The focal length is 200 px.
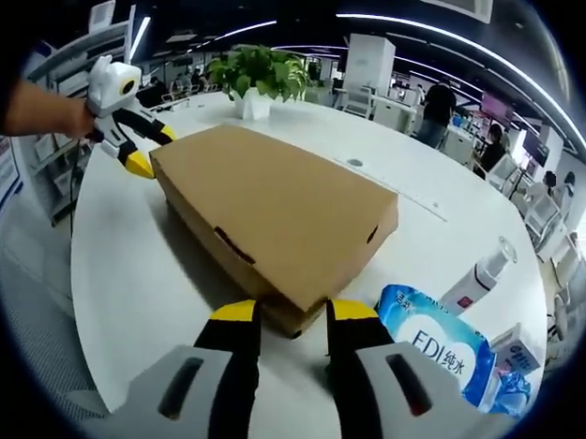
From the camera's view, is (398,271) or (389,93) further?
(389,93)

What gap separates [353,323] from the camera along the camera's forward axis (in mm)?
81

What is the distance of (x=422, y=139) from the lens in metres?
2.031

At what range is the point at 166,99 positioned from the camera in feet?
11.727

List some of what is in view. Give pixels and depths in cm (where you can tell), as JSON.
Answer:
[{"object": "white bottle", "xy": [485, 270]}, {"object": "blue wet-wipe pack", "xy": [443, 353]}, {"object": "white round table", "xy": [132, 274], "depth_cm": 17.6}, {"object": "small carton", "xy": [519, 349]}, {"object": "potted plant", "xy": [260, 73], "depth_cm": 50.1}, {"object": "closed brown cardboard shoe box", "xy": [273, 209], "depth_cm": 14.5}]

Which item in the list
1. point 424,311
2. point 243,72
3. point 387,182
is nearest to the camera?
point 424,311

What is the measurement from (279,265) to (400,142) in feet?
2.532

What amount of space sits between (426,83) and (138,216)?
22.366 ft

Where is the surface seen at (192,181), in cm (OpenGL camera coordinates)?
(-9.6, 3.6, -16.9)

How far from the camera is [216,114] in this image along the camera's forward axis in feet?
2.389

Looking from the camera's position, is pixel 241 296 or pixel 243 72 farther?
pixel 243 72

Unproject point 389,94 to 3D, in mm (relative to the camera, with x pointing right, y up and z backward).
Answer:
(2597, 3347, -4039)

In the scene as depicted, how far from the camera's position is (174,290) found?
17.6cm

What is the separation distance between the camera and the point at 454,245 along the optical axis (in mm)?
259

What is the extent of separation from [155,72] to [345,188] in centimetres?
720.7

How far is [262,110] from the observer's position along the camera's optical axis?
65.4 cm

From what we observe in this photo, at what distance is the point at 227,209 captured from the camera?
0.143m

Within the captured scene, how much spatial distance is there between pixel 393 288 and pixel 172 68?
731.3 centimetres
